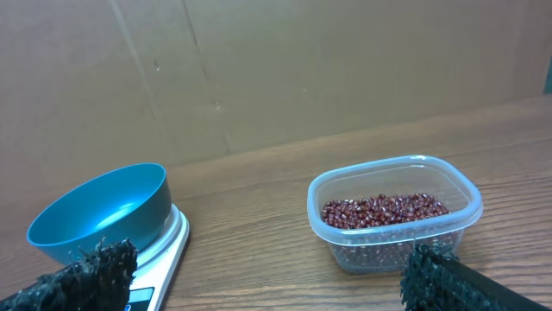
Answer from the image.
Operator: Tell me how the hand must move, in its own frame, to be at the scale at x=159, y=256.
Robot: left 5.7 inches; down 7.6 inches; forward 7.7 inches
